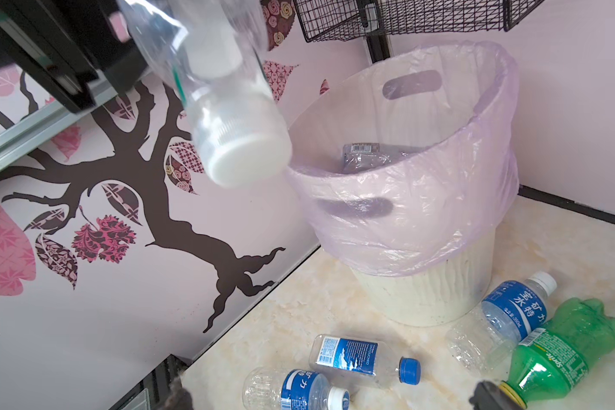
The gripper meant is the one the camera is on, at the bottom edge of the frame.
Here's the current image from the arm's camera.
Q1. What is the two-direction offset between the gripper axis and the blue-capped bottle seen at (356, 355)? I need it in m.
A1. right 0.037 m, down 0.241 m

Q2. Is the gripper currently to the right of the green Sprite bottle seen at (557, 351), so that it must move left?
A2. no

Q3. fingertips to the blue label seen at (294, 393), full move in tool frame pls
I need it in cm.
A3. left 4.9 cm, down 27.8 cm, forward 20.4 cm

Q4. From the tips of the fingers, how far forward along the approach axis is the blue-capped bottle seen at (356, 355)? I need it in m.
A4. 0.232 m

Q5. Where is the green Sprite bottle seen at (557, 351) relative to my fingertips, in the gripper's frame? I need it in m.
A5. right 0.251 m, down 0.163 m, forward 0.165 m

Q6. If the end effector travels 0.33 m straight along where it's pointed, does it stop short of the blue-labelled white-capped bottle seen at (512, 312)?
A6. no

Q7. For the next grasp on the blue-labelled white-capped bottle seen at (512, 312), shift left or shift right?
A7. right

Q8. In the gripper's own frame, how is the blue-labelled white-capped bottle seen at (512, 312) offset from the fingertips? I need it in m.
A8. right 0.229 m, down 0.156 m, forward 0.217 m

